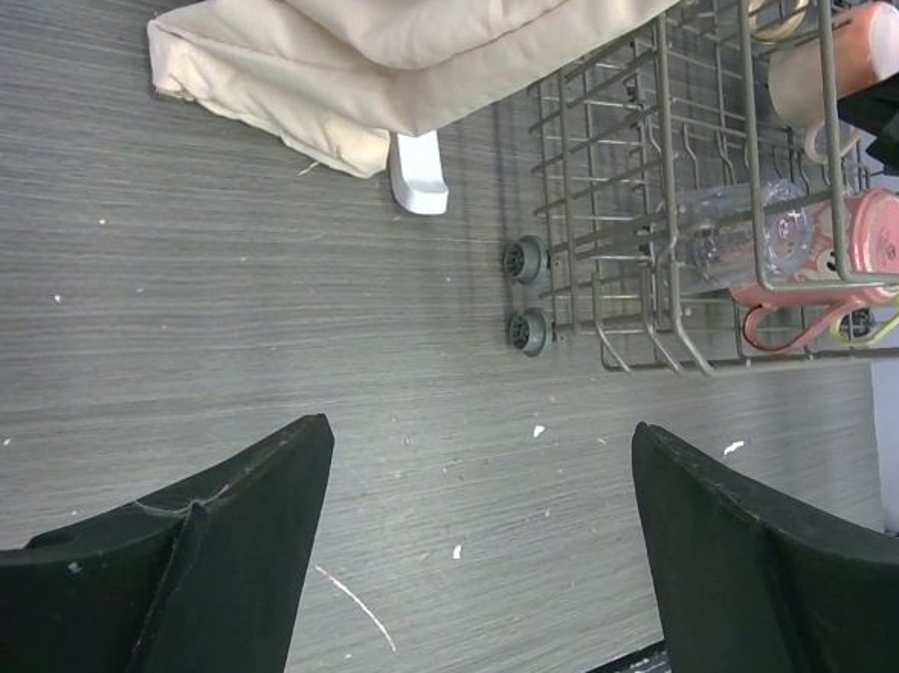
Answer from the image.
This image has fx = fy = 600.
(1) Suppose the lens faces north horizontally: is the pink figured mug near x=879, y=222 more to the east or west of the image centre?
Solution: east
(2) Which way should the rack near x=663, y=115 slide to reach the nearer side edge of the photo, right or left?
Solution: right
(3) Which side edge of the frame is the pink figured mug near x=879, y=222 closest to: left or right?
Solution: right
